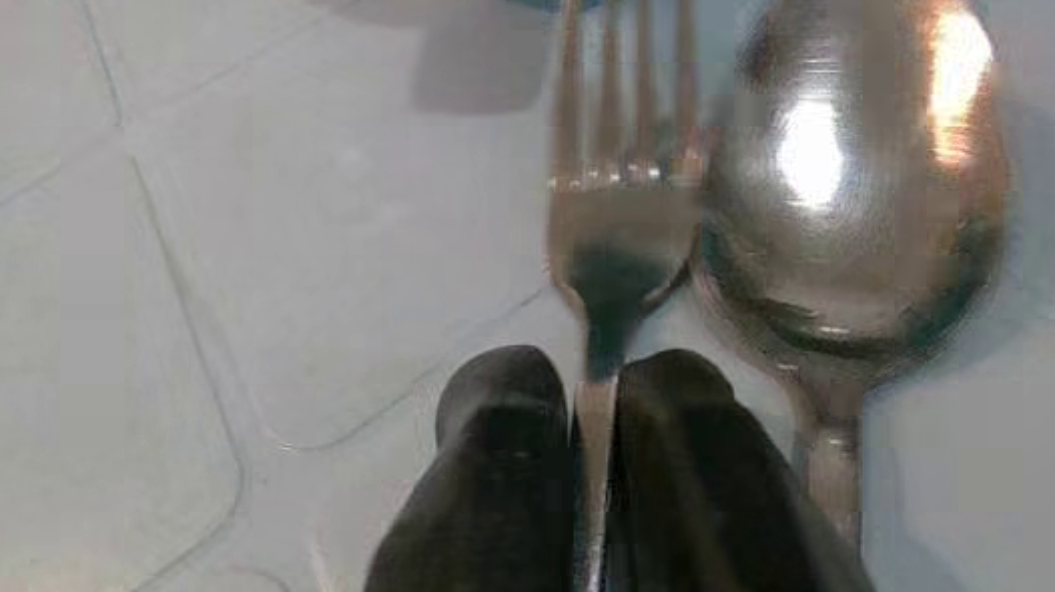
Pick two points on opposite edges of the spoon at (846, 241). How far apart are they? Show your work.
Real size ≈ 3.9 cm
Edge pixels: (705, 197), (984, 284)
Size in pixels = √((984 - 705)² + (284 - 197)²) = 292 px
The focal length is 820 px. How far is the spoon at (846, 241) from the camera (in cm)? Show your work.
Distance = focal length · real size / size in pixels = 820 · 3.9 / 292 = 11.0 cm
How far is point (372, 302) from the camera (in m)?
0.12
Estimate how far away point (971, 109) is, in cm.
11.2
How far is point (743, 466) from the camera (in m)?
0.08
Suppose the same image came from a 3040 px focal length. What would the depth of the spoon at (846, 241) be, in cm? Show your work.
Distance = focal length · real size / size in pixels = 3040 · 3.9 / 292 = 40.6 cm
